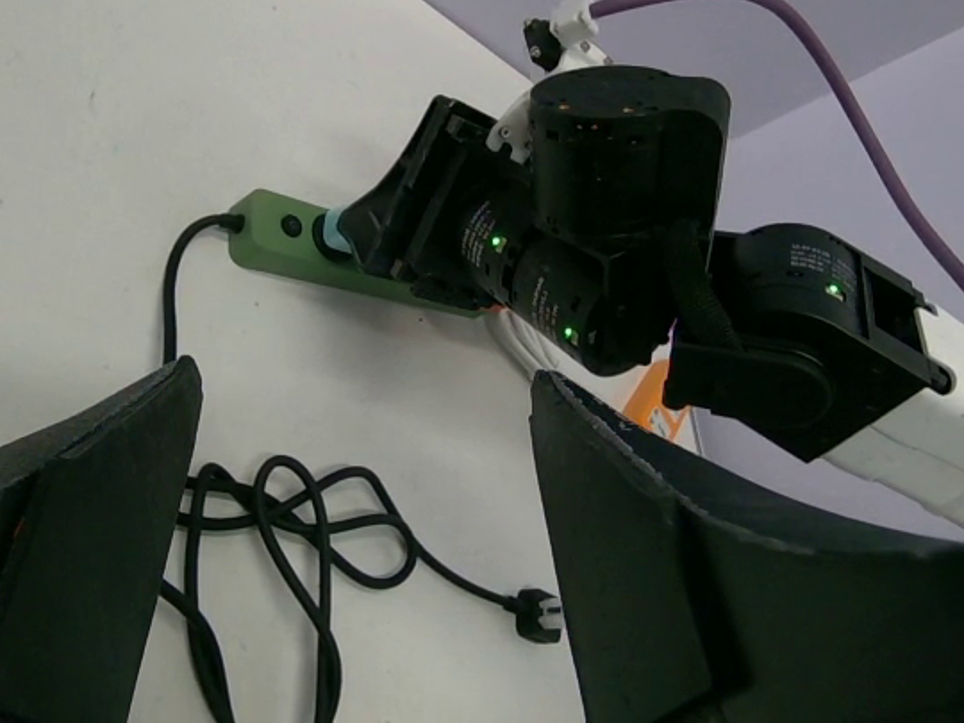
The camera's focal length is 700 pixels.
**Question:** Left or right of the claw is the plug at 540,620?
**Answer:** Right.

**Question:** Please report the left/right offset of the green power strip at 274,245 from the gripper. Measure in metres.
**Answer:** 0.07 meters to the left.

**Question:** how far is the green power strip at 274,245 in front of gripper along the direction its pointing
Measure in metres.
**Answer:** 0.23 meters.

**Question:** Measured only along the gripper's pointing direction, how far away from the fingertips is the plug at 540,620, in metres?
**Answer:** 0.07 meters.

